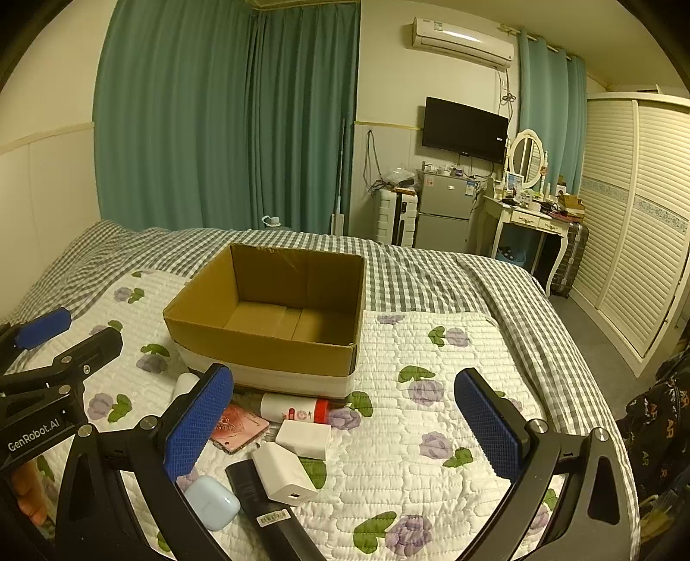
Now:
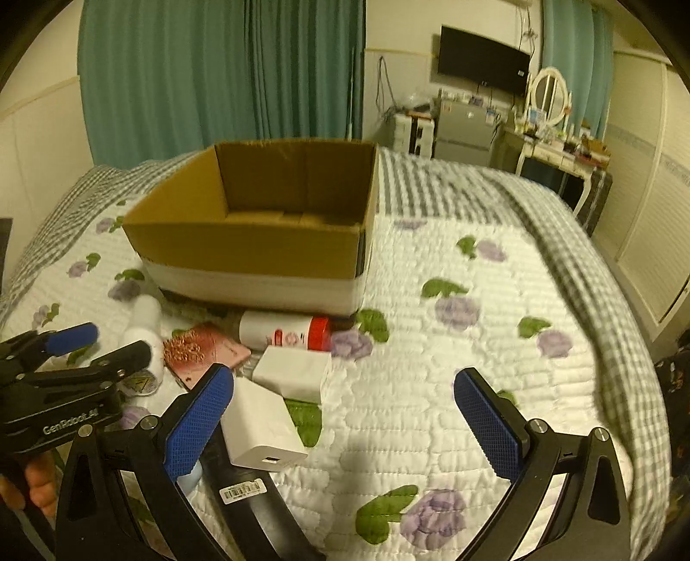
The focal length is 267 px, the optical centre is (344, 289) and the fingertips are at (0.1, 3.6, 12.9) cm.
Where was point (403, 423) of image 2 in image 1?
[383, 472]
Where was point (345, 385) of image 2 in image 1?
[341, 447]
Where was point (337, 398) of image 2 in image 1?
[336, 456]
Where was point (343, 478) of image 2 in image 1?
[343, 508]
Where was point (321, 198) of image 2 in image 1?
[318, 299]
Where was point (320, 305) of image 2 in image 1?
[322, 392]
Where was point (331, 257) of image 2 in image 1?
[331, 362]
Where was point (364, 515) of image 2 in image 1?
[359, 532]
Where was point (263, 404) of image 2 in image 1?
[286, 459]
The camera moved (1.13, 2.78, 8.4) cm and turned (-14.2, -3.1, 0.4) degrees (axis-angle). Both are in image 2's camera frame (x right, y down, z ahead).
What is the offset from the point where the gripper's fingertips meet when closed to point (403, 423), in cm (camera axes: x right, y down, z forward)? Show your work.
Match in image 1: (383, 472)
Lens distortion: too large to triangulate
Estimated depth ≈ 16.0 cm
Right of the camera ≈ 3.9 cm
Down from the camera ≈ 9.0 cm
Offset = (right, down, depth) - fingertips = (3.9, 9.0, 16.0) - (0.1, 3.6, 12.9) = (3.8, 5.4, 3.1) cm
If I closed now, would that point be between the fingertips? no
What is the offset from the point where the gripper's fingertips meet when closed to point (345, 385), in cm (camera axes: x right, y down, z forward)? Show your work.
Match in image 1: (341, 447)
Lens distortion: too large to triangulate
Estimated depth ≈ 18.9 cm
Right of the camera ≈ 0.0 cm
Down from the camera ≈ 7.1 cm
Offset = (right, down, depth) - fingertips = (0.0, 7.1, 18.9) - (0.1, 3.6, 12.9) = (-0.1, 3.5, 6.0) cm
If I closed now, would that point be between the fingertips? no
